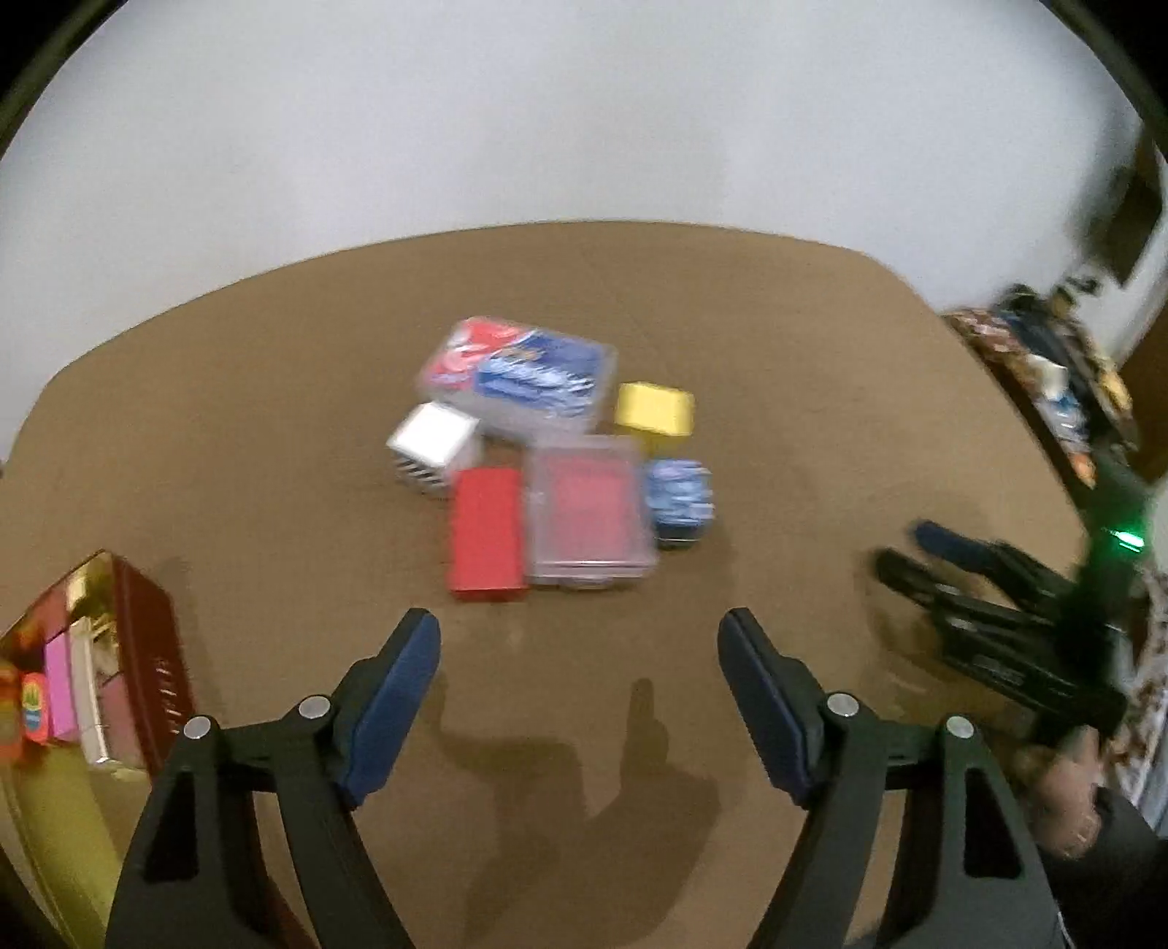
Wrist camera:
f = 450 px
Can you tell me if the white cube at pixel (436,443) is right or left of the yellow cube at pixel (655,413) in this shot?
left
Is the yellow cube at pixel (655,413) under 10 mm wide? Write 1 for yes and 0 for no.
0
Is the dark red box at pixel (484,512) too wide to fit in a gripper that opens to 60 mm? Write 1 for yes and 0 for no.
0
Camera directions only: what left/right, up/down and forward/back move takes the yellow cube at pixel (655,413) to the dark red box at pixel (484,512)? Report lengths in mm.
left: 72 mm, down: 43 mm and back: 18 mm
